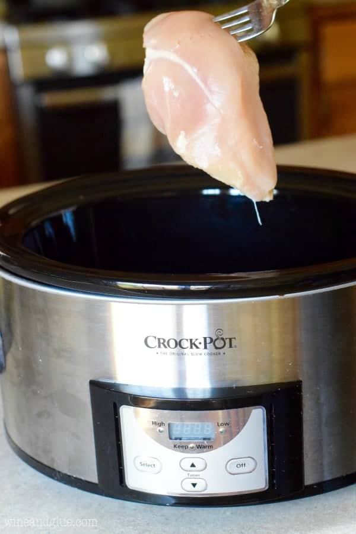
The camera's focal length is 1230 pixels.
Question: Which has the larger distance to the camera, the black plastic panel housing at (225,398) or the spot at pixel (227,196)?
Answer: the spot at pixel (227,196)

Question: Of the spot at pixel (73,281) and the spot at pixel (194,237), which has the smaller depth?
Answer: the spot at pixel (73,281)

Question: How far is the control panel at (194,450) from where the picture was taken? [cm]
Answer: 99.0 centimetres

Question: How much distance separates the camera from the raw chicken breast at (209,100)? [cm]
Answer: 100.4 centimetres

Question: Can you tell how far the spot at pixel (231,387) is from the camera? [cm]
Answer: 97.4 centimetres

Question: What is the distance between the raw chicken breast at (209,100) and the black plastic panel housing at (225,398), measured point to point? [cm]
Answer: 24.3 centimetres

